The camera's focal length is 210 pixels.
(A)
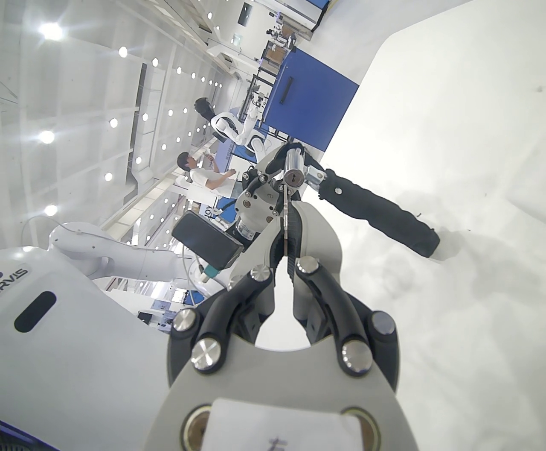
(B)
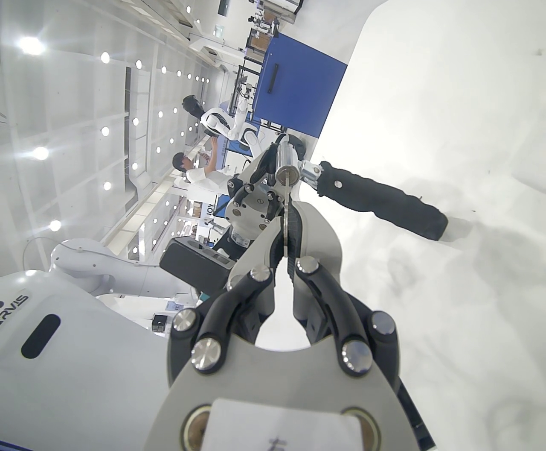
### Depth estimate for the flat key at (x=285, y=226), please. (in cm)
The picture puts the flat key at (x=285, y=226) at a depth of 11.8 cm.

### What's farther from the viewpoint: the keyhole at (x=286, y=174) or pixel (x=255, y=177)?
Between the keyhole at (x=286, y=174) and pixel (x=255, y=177), the more distant from the lens is pixel (x=255, y=177).

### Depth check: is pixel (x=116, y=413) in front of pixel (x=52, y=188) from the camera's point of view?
yep

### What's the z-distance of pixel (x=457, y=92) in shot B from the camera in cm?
The range from the camera to pixel (x=457, y=92) in shot B is 27.3 cm.

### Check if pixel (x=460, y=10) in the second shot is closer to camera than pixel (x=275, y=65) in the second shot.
yep

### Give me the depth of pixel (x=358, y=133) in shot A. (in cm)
Looking through the camera, pixel (x=358, y=133) in shot A is about 56.8 cm away.

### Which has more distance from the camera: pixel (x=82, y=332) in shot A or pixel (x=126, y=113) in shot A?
As for pixel (x=126, y=113) in shot A and pixel (x=82, y=332) in shot A, the farther away is pixel (x=126, y=113) in shot A.

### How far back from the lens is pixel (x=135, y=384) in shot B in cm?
The depth at pixel (x=135, y=384) in shot B is 30.8 cm.

